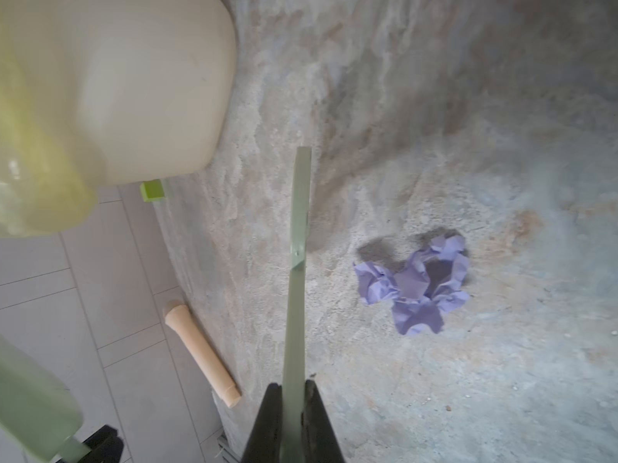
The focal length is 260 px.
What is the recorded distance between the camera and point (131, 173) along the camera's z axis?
252mm

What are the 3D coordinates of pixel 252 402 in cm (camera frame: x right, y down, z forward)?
(-9.3, 26.1, 40.1)

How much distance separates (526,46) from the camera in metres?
0.129

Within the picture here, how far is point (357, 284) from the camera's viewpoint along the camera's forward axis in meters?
0.215

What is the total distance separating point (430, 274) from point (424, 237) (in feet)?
0.072

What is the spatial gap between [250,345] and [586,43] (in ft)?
1.269

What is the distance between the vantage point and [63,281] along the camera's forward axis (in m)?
0.460

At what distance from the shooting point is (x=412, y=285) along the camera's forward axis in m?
0.179

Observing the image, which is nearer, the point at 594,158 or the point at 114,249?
the point at 594,158

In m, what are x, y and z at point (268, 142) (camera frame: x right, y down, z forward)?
(-0.041, -0.079, 0.253)

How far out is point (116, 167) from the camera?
0.763ft

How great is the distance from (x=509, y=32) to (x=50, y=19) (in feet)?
0.806

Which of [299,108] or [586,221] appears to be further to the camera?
[299,108]

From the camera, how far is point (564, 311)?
0.443 ft

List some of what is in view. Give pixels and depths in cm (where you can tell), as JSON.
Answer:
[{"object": "thin green brush", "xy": [297, 281]}, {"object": "purple paper scrap", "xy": [417, 281], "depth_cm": 17.7}, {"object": "lime cube", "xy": [152, 190], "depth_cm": 46.5}]

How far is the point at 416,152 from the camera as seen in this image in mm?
166

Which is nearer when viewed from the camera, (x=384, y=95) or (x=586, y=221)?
(x=586, y=221)

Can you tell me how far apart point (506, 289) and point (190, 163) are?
1.014ft
